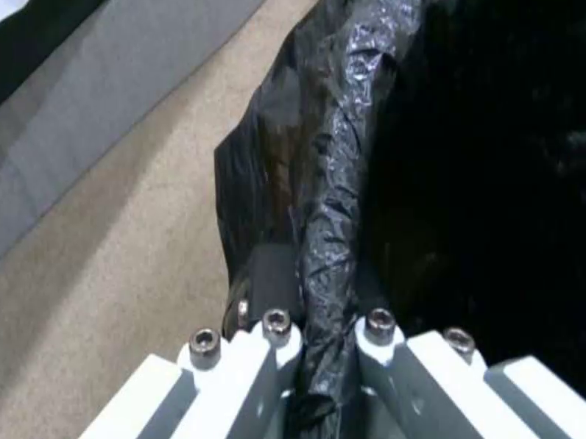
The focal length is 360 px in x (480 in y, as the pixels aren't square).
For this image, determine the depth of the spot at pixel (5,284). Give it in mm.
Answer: About 485 millimetres from the camera.
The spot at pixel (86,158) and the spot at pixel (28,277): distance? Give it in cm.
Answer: Close to 16.4 centimetres.
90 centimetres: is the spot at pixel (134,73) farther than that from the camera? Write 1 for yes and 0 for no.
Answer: 0
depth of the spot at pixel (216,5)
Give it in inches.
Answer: Roughly 27.3 inches from the viewpoint.
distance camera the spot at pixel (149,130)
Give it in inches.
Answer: That's 25.1 inches.
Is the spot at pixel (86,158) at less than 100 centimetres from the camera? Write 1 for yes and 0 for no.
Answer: 1
